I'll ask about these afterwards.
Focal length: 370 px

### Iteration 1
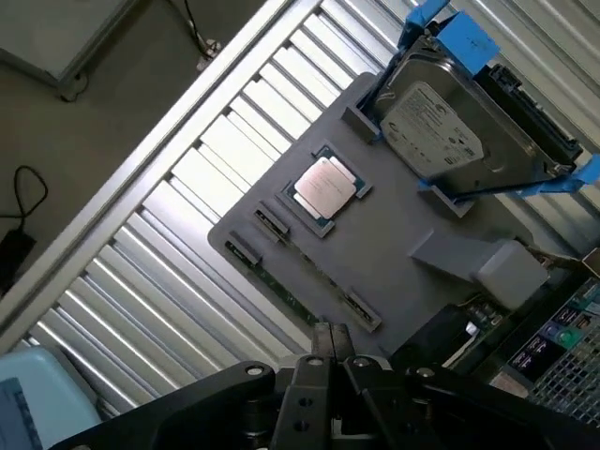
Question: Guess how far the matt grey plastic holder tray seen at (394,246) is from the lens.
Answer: approx. 0.328 m

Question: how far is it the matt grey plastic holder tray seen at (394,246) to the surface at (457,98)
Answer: approx. 0.160 m

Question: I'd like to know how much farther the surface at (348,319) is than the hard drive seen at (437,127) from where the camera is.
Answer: approx. 0.100 m

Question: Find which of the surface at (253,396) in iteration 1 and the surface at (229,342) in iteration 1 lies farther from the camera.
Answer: the surface at (229,342) in iteration 1

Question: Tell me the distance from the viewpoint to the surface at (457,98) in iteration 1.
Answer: approx. 0.191 m


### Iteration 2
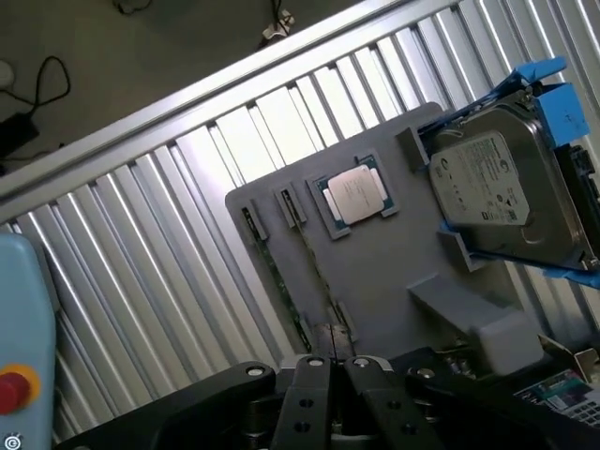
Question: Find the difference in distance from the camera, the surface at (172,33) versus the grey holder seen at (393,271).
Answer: approx. 0.879 m

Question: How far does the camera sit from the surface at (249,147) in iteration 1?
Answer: approx. 0.334 m


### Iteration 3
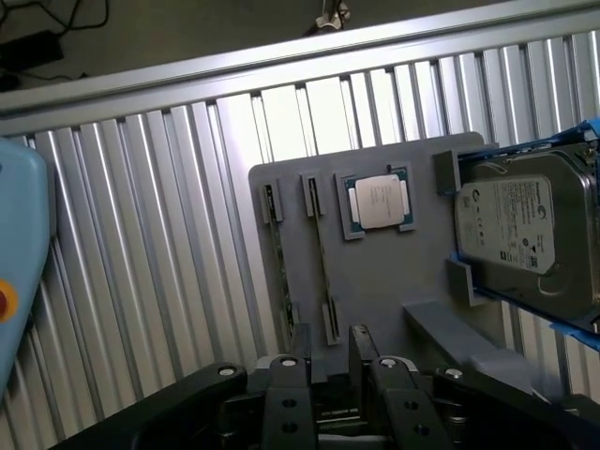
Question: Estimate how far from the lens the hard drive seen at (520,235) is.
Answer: approx. 0.234 m


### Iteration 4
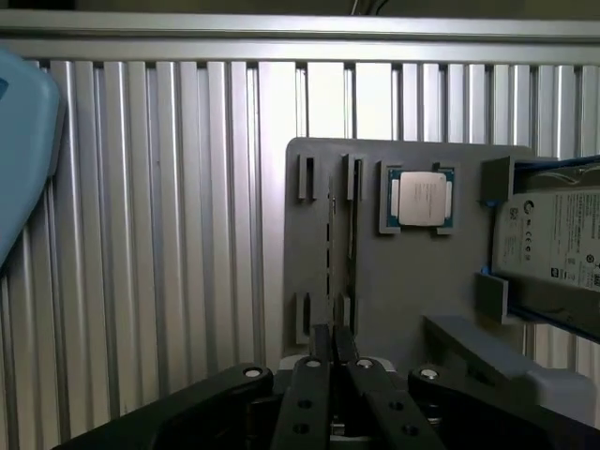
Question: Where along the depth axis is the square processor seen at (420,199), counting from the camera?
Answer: approx. 0.286 m


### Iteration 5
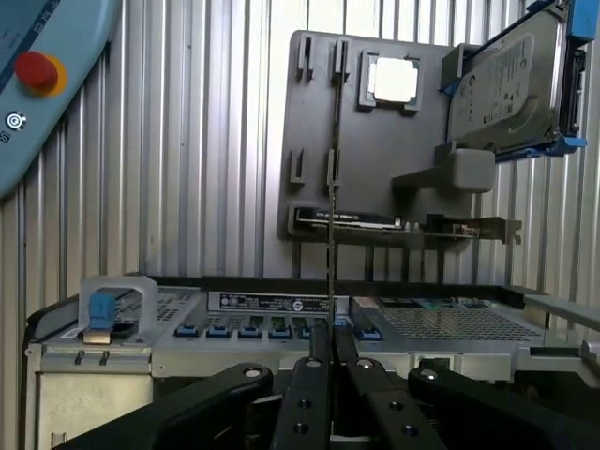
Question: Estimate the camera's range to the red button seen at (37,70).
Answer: approx. 0.314 m

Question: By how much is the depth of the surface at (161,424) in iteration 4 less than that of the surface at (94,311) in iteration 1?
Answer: 0.270 m

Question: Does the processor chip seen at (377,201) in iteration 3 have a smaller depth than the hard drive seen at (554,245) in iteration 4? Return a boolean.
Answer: false

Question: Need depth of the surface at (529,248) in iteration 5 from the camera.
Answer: approx. 0.415 m

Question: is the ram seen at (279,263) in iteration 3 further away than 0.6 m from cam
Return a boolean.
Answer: false

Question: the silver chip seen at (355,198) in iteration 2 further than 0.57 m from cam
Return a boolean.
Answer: false

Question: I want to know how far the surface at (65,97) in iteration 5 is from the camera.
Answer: approx. 0.336 m

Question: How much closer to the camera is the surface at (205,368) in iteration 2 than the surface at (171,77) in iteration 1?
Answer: 0.878 m

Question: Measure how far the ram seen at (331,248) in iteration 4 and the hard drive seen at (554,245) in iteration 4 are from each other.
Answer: approx. 0.152 m

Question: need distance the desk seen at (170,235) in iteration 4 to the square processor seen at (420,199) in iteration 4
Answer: approx. 0.201 m

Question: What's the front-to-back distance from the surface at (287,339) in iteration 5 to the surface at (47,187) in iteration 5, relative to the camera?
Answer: approx. 0.120 m

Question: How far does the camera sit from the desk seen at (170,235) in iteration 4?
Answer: approx. 0.299 m

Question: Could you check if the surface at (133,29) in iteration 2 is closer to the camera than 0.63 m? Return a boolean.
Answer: false

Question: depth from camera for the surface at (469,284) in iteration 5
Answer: approx. 0.394 m

